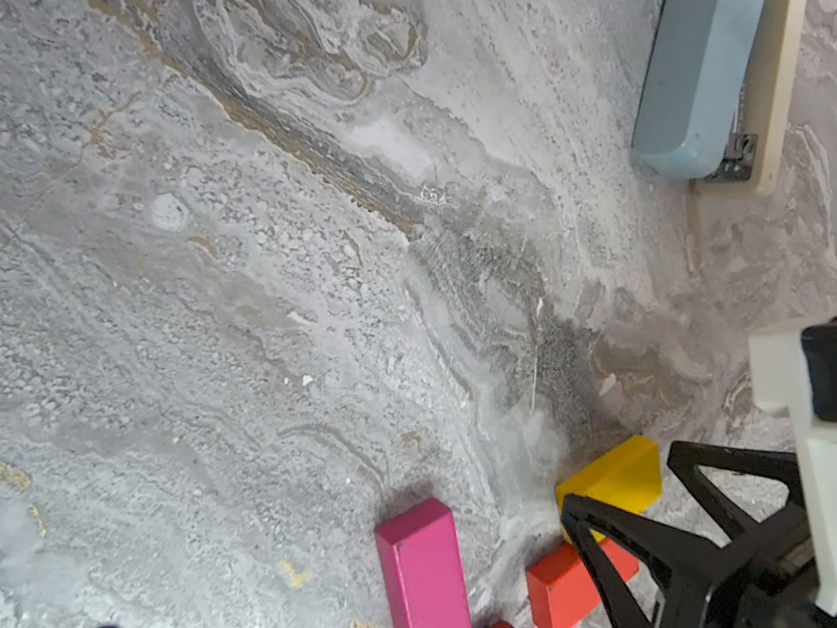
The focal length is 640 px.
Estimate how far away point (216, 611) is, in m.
0.214
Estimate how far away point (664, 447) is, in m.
0.339
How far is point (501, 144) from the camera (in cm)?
25.9
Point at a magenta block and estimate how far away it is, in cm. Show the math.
Location: (421, 561)
Edge pixels: (388, 598), (464, 582)
Size in the image = sqrt((464 - 388)**2 + (598 - 582)**2) = 78 px
Actual size ~ 3.1 cm
Depth = focal length * actual size / size in the image = 640 * 3.1 / 78 = 25.4 cm
